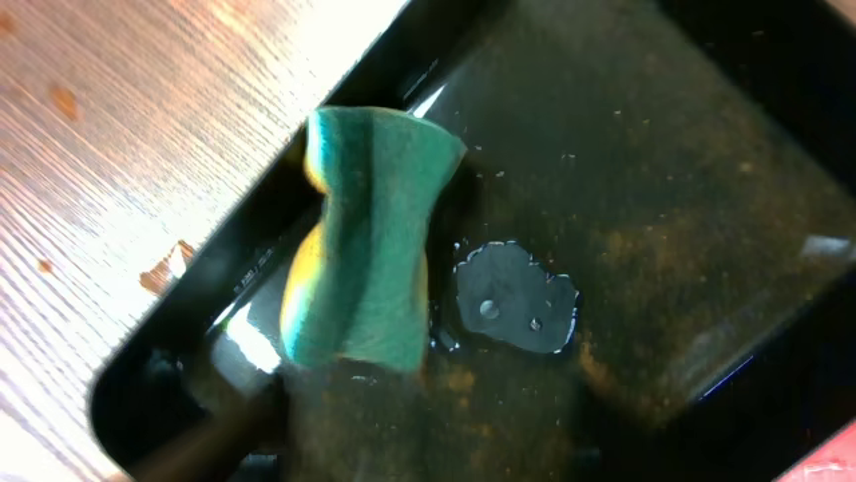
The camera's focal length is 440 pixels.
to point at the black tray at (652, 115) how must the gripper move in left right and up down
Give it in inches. 3 inches right; 2 inches up
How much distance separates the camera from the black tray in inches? about 7 inches
